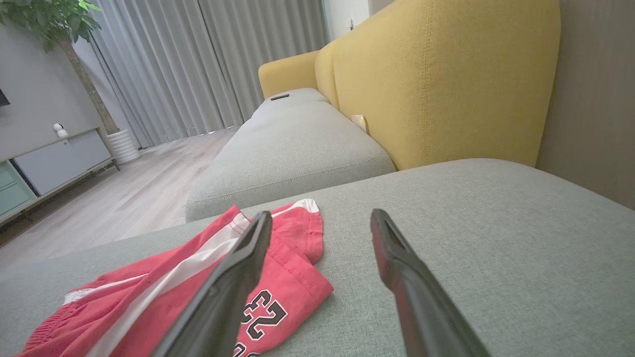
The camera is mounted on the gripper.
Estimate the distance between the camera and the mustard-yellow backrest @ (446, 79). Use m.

0.460

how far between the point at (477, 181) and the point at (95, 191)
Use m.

2.832

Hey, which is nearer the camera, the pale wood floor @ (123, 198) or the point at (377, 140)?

point at (377, 140)

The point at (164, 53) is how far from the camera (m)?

3.085

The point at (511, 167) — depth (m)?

0.385

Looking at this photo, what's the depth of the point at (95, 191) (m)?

2.122

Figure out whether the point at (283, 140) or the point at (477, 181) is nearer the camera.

point at (477, 181)

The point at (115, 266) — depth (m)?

0.330

